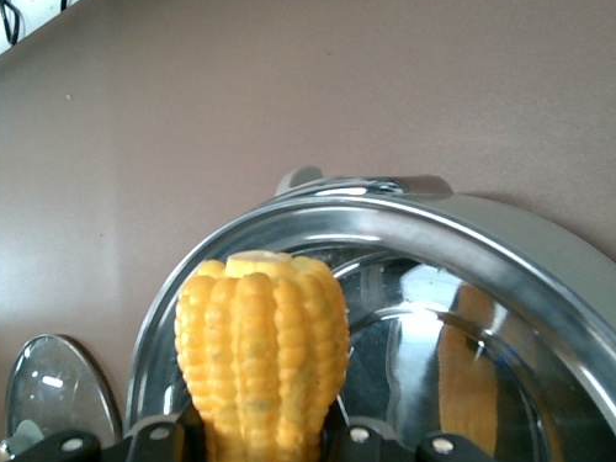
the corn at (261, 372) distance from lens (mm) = 117
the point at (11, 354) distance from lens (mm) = 613
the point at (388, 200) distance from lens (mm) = 163
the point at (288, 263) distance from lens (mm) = 128
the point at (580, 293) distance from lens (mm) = 138
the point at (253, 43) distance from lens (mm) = 374
